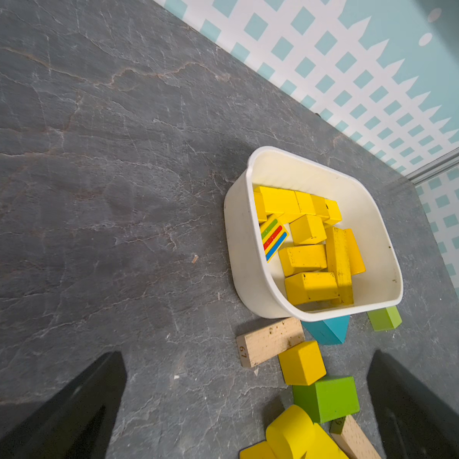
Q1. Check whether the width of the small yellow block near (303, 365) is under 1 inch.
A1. no

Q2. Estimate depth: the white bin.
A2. ~11.6 inches

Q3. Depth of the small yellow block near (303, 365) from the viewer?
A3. ~9.1 inches

